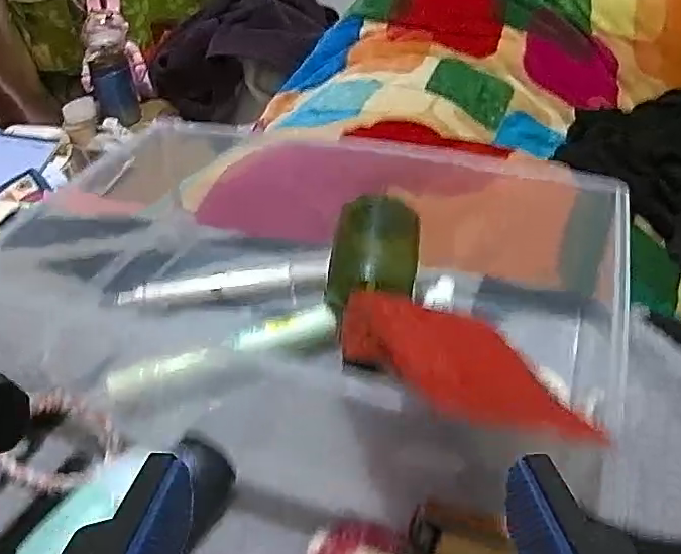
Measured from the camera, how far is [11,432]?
12.8cm

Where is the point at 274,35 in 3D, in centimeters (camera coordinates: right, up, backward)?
(-10.7, 39.7, -96.8)

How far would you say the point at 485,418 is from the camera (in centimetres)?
15.5

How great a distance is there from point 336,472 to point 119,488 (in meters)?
0.084

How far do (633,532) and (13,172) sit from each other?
3.022 ft

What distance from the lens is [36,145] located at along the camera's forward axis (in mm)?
898

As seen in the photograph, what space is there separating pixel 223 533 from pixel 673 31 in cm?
82.3

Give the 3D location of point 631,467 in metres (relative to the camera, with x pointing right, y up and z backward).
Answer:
(0.117, -0.075, -0.223)

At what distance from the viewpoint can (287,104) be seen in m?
0.842

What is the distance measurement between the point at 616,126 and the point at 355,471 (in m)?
0.595

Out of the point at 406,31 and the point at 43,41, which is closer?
the point at 406,31

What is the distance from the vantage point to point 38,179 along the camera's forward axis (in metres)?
0.839

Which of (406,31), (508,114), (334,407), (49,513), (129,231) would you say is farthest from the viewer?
(406,31)

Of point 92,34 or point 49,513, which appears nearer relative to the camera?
point 49,513

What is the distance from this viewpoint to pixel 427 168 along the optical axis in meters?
0.295

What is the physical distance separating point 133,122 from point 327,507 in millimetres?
1121

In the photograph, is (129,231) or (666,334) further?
(129,231)

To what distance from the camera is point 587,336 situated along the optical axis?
269mm

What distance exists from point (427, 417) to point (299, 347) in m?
0.118

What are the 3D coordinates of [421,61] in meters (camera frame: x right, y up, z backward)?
(0.100, 0.272, -0.747)

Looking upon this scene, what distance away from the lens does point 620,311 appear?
0.192 metres

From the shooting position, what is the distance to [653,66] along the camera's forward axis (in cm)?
73.7

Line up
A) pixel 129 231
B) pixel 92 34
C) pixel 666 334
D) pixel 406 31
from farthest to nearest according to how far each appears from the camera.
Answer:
pixel 92 34
pixel 406 31
pixel 129 231
pixel 666 334
